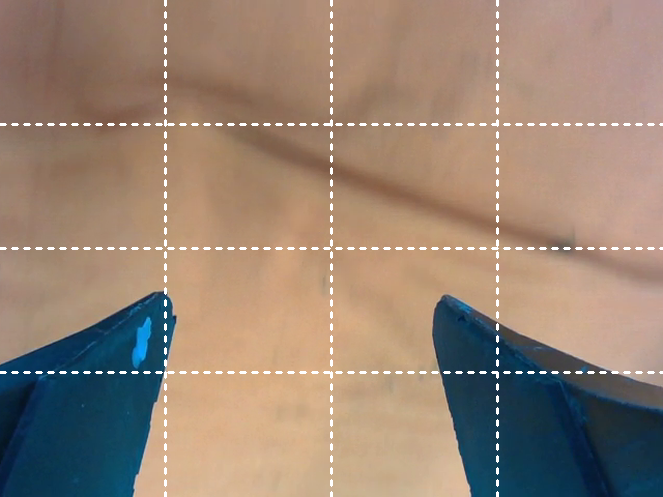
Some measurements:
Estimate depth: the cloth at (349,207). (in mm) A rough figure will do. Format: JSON {"value_mm": 213}
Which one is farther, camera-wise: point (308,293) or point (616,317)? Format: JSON {"value": "point (616,317)"}
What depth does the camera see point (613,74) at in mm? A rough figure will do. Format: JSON {"value_mm": 227}
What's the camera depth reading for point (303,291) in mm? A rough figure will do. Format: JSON {"value_mm": 224}
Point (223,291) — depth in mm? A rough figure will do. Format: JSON {"value_mm": 211}
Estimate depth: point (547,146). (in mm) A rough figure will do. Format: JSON {"value_mm": 232}
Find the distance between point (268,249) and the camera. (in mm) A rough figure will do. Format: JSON {"value_mm": 209}
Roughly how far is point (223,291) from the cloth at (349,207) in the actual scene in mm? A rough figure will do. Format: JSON {"value_mm": 72}
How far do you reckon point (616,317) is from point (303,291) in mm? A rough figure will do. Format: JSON {"value_mm": 215}
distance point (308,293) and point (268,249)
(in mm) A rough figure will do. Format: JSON {"value_mm": 33}
